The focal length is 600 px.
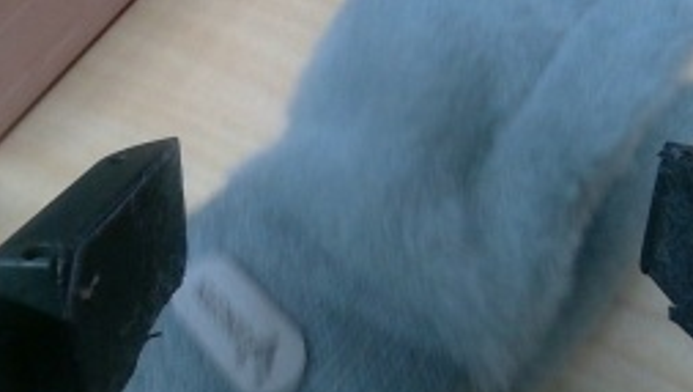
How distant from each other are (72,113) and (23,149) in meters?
0.03

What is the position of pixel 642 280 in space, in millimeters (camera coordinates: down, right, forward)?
(25, 87, 176)

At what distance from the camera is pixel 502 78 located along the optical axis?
0.15 m

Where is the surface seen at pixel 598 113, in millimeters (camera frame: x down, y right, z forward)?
(-19, 59, 137)

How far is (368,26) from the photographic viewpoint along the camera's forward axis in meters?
0.17

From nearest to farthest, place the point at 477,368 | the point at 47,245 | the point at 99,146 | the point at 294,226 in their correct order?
the point at 47,245 < the point at 477,368 < the point at 294,226 < the point at 99,146

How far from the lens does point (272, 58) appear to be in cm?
25.8

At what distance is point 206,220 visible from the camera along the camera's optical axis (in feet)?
0.53

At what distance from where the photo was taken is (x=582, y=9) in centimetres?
15.3

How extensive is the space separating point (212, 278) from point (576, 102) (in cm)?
9.9

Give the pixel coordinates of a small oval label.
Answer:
(239,341)

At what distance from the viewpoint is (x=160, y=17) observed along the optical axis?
0.952ft

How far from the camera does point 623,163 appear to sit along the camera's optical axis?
137mm

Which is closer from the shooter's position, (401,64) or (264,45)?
(401,64)

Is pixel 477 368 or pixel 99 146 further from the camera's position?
pixel 99 146

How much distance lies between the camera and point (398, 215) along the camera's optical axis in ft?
0.47

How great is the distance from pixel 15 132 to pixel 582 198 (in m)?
0.25

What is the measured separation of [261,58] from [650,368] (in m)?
0.19
